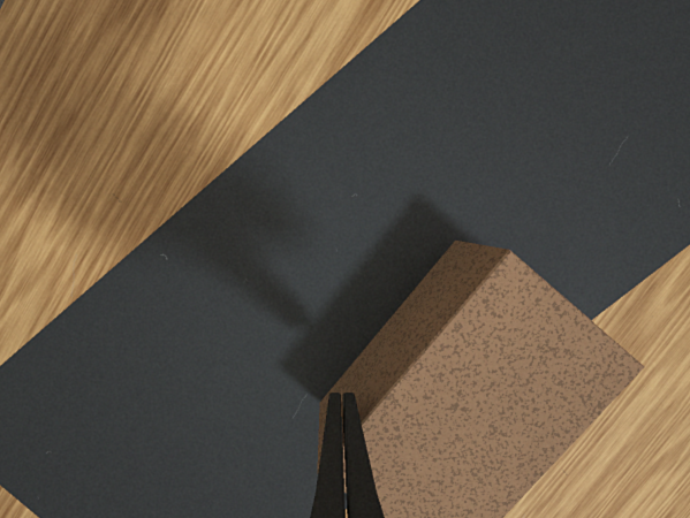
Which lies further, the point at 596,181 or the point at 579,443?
the point at 579,443

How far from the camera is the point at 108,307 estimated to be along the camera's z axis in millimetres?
173

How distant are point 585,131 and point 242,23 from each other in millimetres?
203

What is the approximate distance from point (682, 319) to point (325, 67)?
0.27 meters

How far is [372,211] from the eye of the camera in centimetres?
17.6

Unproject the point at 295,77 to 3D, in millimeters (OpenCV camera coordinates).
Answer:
(-28, -99, 163)

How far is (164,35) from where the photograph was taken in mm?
156

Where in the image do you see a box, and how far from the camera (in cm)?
(476, 391), 13.5 cm

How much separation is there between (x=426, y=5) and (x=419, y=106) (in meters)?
0.05

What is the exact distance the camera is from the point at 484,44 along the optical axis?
0.17 metres

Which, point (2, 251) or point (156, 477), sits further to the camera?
point (156, 477)

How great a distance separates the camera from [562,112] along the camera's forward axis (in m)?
0.17

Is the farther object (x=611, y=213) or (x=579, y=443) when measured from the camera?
(x=579, y=443)

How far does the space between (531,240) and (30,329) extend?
304 millimetres

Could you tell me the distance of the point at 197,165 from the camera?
166 millimetres

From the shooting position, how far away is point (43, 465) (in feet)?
0.60

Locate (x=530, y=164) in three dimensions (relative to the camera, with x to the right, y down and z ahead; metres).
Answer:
(0.108, -0.056, 0.178)

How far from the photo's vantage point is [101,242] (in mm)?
168
